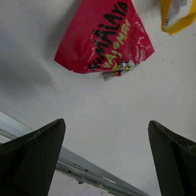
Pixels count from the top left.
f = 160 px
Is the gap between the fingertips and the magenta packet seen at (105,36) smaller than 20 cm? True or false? true
